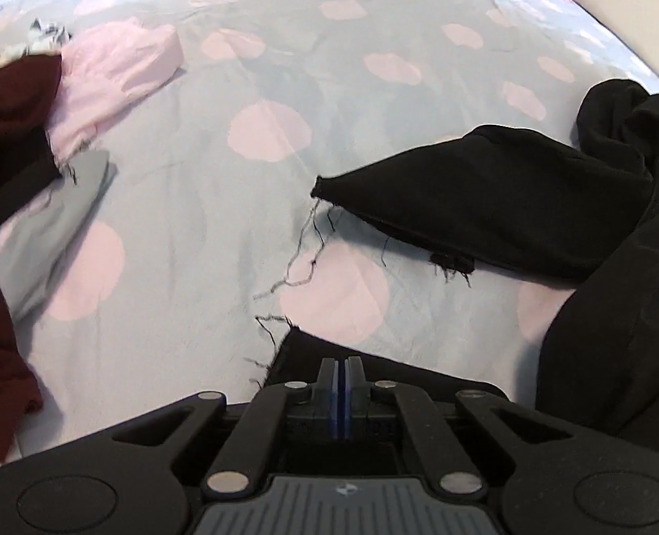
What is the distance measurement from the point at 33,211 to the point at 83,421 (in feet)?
0.45

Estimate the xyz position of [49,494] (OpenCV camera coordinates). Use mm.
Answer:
(-48, 38, 46)

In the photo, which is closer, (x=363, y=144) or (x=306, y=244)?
(x=306, y=244)

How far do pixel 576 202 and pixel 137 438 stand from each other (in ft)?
1.17

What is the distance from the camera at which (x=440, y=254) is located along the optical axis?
0.900 feet

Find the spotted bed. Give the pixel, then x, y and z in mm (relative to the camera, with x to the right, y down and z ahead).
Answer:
(290, 77), at (-38, -179, 342)

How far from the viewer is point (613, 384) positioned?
0.17 m

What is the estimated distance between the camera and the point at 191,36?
35.6cm

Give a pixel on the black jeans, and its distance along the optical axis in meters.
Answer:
(530, 215), 0.284 meters

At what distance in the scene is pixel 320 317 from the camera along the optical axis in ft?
0.78

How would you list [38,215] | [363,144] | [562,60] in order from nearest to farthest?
[38,215] < [363,144] < [562,60]

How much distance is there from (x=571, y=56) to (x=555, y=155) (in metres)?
0.43

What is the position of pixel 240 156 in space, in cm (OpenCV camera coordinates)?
(-6.7, -8.3, 28.4)

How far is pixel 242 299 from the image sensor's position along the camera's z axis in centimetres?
23.5

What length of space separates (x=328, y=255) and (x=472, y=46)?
398 millimetres

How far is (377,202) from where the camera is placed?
0.24m

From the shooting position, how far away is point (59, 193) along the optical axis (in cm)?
22.0

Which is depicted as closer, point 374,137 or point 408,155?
point 408,155

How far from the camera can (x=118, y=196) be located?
0.25m
